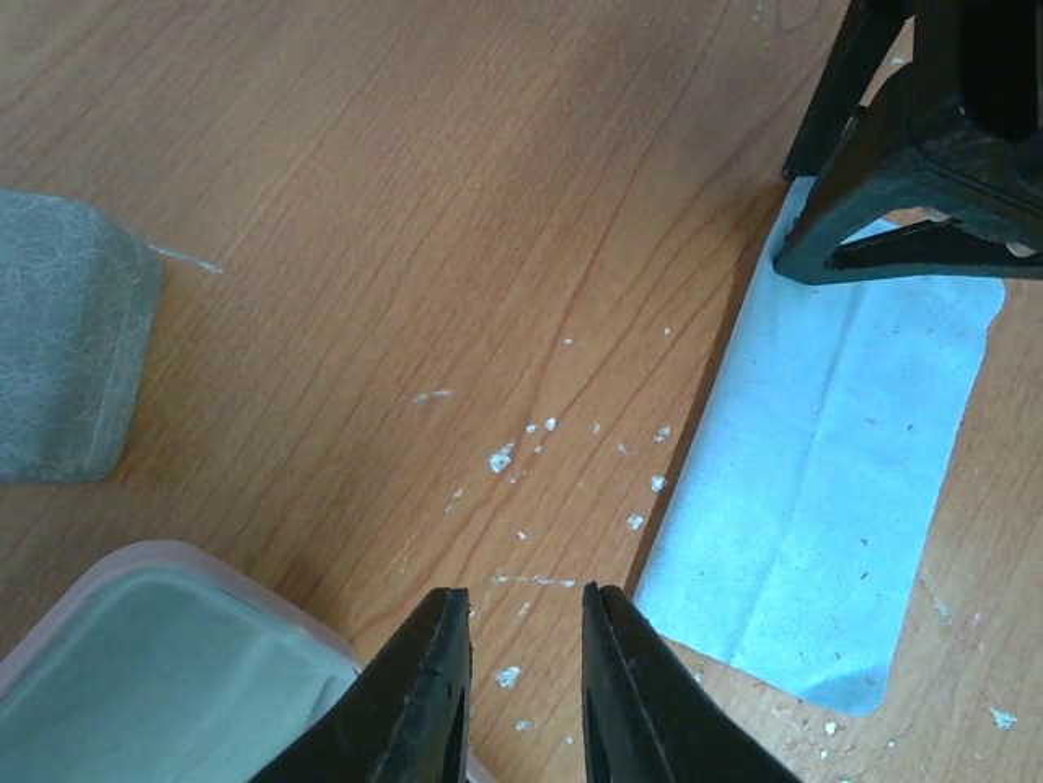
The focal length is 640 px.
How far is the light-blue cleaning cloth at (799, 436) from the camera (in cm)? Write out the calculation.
Real size ≈ 7.0 cm
Edge pixels: (708, 403), (939, 488)
Size in pixels = √((939 − 708)² + (488 − 403)²) = 246 px
Distance = focal length × real size ÷ size in pixels = 640 × 7.0 ÷ 246 = 18.2 cm
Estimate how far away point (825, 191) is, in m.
0.145
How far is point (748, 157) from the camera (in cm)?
19.5
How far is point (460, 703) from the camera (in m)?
0.092
